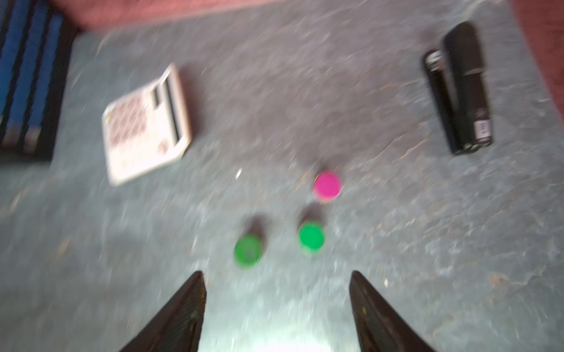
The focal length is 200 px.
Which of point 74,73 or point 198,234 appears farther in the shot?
point 74,73

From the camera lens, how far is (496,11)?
30.8cm

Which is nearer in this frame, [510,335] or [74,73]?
[510,335]

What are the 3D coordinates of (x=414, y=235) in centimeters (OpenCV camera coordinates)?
(17.6, 7.7, 25.5)

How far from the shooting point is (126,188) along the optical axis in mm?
296

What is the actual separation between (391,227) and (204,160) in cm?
27.5

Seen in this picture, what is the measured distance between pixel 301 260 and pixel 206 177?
0.171 m

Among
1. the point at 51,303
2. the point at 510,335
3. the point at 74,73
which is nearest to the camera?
the point at 510,335

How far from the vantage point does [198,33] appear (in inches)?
13.52

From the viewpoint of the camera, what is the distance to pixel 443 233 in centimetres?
25.3

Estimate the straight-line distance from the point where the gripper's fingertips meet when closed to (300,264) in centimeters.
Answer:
17.6

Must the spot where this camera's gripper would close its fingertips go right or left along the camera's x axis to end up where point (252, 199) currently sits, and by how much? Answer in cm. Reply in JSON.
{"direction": "left", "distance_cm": 3.7}

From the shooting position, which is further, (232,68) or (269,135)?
(232,68)

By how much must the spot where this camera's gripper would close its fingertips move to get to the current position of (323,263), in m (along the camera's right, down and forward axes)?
(0.057, 0.060, 0.161)

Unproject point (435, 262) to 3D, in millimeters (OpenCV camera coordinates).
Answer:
(197, 106, 247)

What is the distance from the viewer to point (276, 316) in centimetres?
24.8

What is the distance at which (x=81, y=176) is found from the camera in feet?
1.004

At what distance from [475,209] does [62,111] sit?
2.096 ft

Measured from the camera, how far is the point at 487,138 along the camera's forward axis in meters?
0.238

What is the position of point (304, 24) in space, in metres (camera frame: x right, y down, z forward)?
(0.044, -0.231, 0.332)

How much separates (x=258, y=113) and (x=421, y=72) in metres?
0.254

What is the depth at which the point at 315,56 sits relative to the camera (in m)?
0.318

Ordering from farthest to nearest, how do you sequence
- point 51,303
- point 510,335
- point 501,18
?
1. point 501,18
2. point 51,303
3. point 510,335

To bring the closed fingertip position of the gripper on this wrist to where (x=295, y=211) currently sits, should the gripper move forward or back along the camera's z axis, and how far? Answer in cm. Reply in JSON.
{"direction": "forward", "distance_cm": 17.7}

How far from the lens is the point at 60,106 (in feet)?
1.087

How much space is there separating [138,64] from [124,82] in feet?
0.120

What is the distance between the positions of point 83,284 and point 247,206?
247 mm
